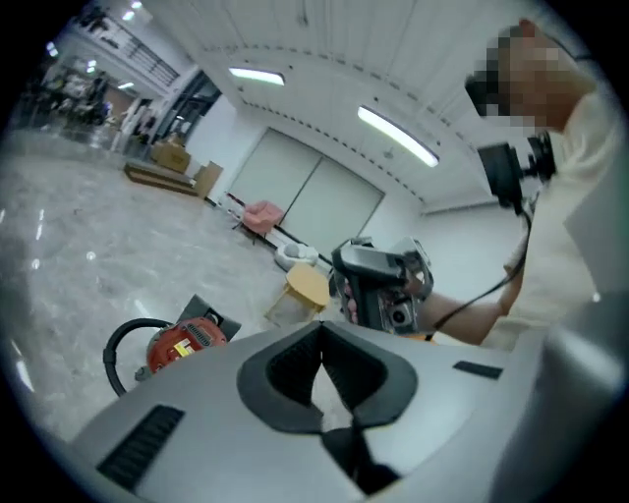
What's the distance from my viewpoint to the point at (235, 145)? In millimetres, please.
3179 millimetres from the camera.
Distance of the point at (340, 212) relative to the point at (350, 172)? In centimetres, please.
About 102.1 centimetres, straight-line.
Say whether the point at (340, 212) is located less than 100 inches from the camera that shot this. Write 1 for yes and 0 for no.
0
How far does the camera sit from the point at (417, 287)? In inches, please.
I'd estimate 7.0 inches.
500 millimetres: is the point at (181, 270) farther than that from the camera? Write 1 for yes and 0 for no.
1
